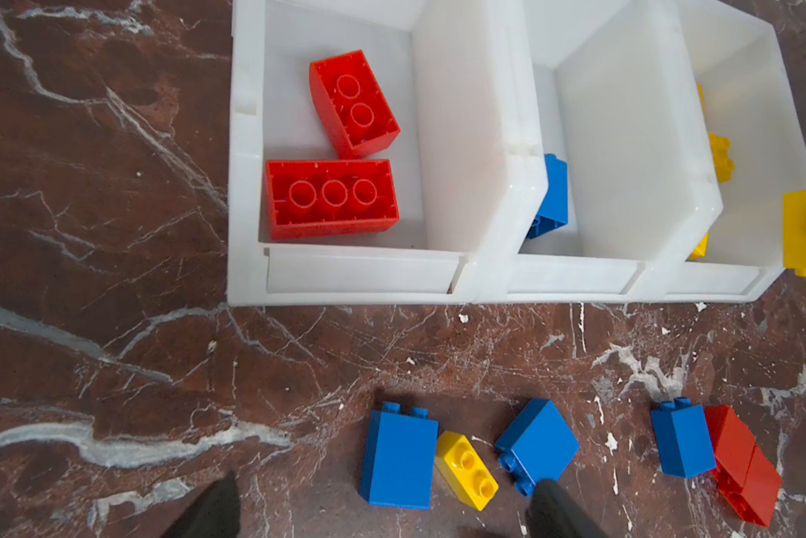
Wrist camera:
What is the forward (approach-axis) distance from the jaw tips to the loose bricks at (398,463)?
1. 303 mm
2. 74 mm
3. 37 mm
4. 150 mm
2.

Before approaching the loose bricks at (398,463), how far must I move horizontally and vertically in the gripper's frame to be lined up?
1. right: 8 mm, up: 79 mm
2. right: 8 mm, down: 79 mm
2.

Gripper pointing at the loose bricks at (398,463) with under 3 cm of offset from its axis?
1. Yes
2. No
2.

